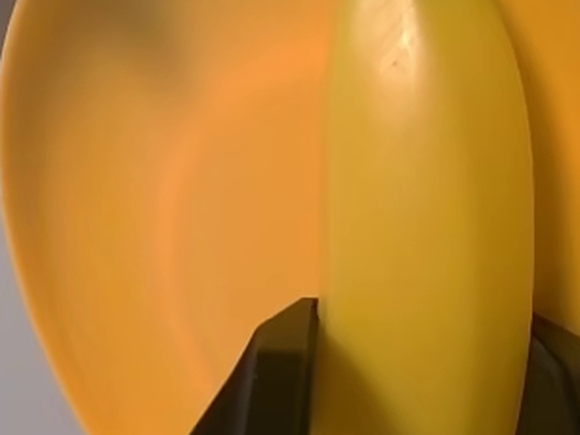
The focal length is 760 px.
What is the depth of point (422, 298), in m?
0.103
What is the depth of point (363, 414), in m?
0.113
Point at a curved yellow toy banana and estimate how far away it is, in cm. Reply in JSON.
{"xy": [428, 264], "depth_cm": 10.1}
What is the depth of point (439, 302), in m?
0.102
